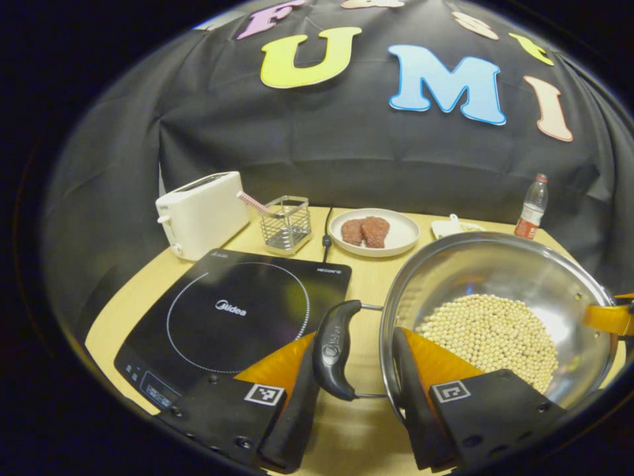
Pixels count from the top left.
The surface at (298, 176) and the surface at (303, 112) differ in depth, and the closer of them is the surface at (303, 112).
Out of the surface at (178, 270) and the surface at (321, 190), closest to the camera is the surface at (178, 270).
From the viewpoint of this photo, the surface at (234, 235) is 22.3 inches away.
From the camera's viewpoint, the closer of the surface at (224, 276) and the surface at (352, 357) is the surface at (352, 357).
Between the surface at (178, 270) and the surface at (298, 176), the distance is 18.7 inches.
The 3D distance between the surface at (234, 235) and the surface at (224, 276) comes to 10.6 inches.
Measured point to point, the surface at (303, 112) and the surface at (321, 190) are 11.7 inches apart.
